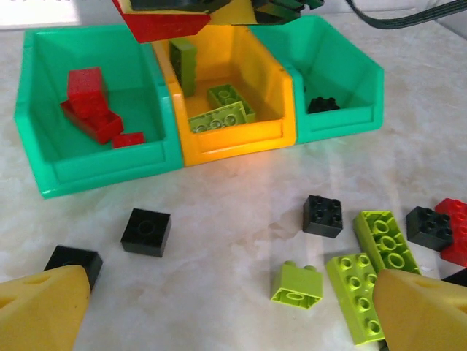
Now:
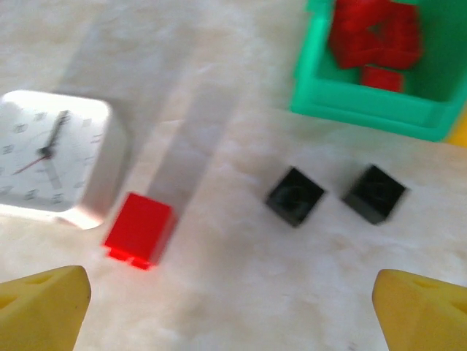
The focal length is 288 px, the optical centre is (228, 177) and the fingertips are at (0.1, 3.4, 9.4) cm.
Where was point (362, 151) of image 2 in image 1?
[135, 200]
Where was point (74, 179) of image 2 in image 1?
out of view
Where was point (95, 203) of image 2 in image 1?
out of view
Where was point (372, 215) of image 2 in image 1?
[150, 250]
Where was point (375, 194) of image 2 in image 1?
[142, 232]
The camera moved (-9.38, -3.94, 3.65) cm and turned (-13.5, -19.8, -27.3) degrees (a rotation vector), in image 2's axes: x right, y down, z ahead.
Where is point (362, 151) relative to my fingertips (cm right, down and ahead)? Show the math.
Same point in image 1: (135, 200)
Lens distortion: small
Without the rotation = (135, 200) rotated by (13.5, 19.8, 27.3) degrees = (249, 113)
Disparity in x = 249 - 362 = -113 px
Pixels from centre = 249 - 228 = 21 px
Depth = (focal length * move right - pixels from centre * move ahead) / disparity = (288 * (-9.38) - 21 * 3.65) / (-113) = (-2701.44 - 76.65) / (-113) = -2778.09 / (-113) = 24.6 cm
Right of the camera = (x - centre x) * depth / focal length = (362 - 228) * 24.6 / 288 = 11.4 cm
Down from the camera = (y - centre y) * depth / focal length = (151 - 177) * 24.6 / 288 = -2.2 cm
Offset = (right, down, depth) - fingertips = (11.4, -2.2, 24.6) - (0.1, 3.4, 9.4) = (11.3, -5.6, 15.2) cm
Would closing now pinch that exact spot? no
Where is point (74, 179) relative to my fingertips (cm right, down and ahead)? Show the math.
Same point in image 1: out of view, so can't triangulate
Estimated depth ~ 18.7 cm
Right of the camera = (x - centre x) * depth / focal length = (74 - 228) * 18.7 / 288 = -10.0 cm
Down from the camera = (y - centre y) * depth / focal length = (179 - 177) * 18.7 / 288 = 0.1 cm
Offset = (right, down, depth) - fingertips = (-10.0, 0.1, 18.7) - (0.1, 3.4, 9.4) = (-10.1, -3.3, 9.3) cm
Would closing now pinch that exact spot? no
